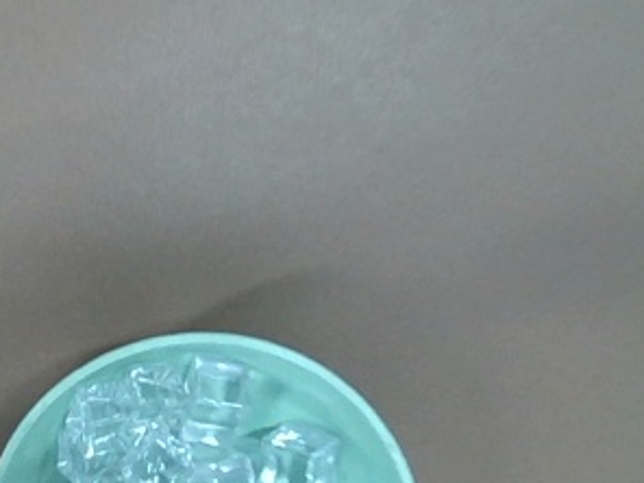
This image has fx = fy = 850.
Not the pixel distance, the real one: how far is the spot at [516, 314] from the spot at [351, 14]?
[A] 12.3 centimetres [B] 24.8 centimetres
A
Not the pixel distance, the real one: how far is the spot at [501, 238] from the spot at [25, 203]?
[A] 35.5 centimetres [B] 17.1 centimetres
B
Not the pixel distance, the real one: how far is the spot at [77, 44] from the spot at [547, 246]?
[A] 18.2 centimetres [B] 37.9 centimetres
A
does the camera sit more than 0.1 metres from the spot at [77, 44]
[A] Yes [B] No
A
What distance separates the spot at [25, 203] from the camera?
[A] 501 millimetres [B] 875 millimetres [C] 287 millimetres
C
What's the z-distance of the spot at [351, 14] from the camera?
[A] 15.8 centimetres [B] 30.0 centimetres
B
